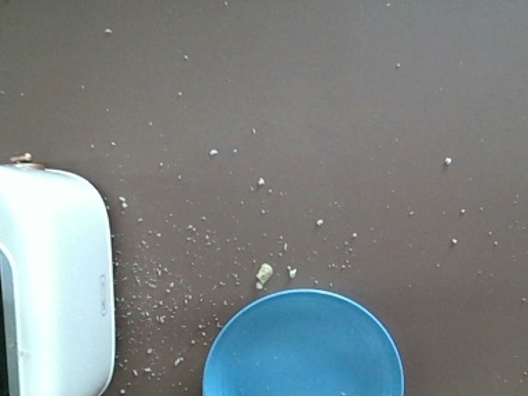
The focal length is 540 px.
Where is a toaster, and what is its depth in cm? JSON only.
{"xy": [15, 235], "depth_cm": 36.5}
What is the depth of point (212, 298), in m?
0.54
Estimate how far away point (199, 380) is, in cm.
54.4
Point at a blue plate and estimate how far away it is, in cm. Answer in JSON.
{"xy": [302, 373], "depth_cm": 54.0}
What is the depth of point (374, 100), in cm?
51.9
